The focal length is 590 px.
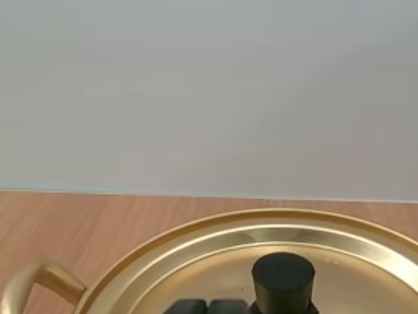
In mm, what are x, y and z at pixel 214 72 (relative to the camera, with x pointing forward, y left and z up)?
(406, -5, 58)

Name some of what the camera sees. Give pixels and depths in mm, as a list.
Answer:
- knob (282, 290): 210 mm

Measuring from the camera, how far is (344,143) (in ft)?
1.374

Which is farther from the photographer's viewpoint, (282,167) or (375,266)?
(282,167)

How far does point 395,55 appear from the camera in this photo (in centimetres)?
38.4

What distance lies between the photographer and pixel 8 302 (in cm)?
21.5

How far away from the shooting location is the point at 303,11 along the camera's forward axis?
1.241 feet

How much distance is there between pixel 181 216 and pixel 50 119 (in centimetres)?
11.7

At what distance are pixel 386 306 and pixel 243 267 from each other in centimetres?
6.8

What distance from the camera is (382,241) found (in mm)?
273

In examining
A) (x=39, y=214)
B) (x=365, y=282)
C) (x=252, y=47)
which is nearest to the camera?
(x=365, y=282)

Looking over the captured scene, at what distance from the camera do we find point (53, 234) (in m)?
0.417

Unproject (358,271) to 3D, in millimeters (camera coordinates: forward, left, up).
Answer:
(263, -68, -52)

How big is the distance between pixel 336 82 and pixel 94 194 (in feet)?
0.661

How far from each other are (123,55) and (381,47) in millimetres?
173

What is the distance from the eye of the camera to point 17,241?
0.411 metres

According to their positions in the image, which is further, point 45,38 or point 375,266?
point 45,38

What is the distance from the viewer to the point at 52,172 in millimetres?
460
